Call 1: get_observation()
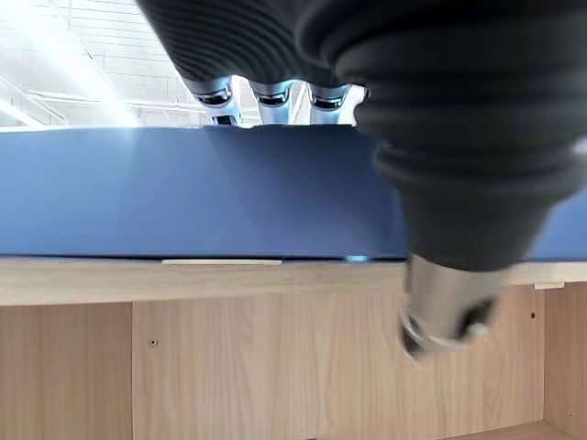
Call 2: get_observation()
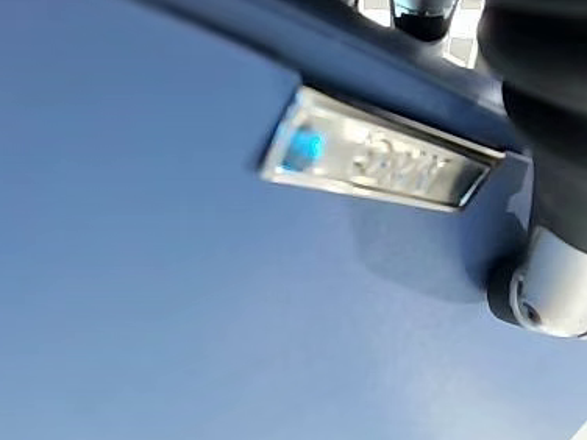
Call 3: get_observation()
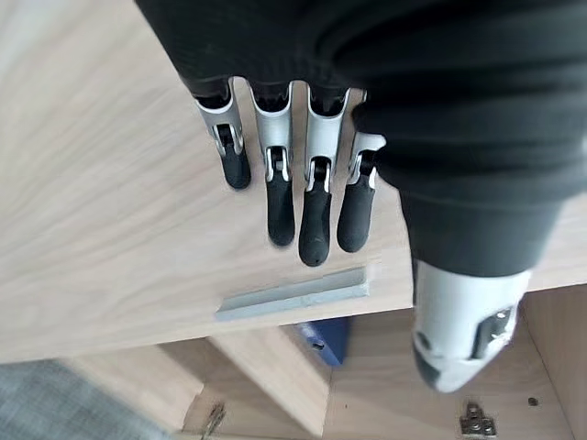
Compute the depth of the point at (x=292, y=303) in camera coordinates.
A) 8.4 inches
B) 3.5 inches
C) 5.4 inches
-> A)
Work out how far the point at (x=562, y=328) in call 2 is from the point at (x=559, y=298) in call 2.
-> 0.4 inches
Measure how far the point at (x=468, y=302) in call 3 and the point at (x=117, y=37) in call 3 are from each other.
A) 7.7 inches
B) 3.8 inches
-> A)
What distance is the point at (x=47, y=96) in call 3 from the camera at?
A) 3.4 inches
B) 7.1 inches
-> B)
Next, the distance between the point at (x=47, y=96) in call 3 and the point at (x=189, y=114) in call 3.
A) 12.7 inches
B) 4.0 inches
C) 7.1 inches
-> B)
